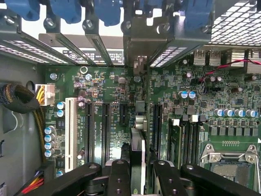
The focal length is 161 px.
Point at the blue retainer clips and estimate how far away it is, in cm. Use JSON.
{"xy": [65, 9], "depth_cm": 7.2}
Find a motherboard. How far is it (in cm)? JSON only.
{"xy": [106, 86], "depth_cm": 19.4}
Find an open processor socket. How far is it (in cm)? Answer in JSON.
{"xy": [230, 163], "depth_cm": 20.0}
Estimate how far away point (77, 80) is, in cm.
19.3
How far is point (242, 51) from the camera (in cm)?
16.7
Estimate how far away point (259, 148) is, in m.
0.20
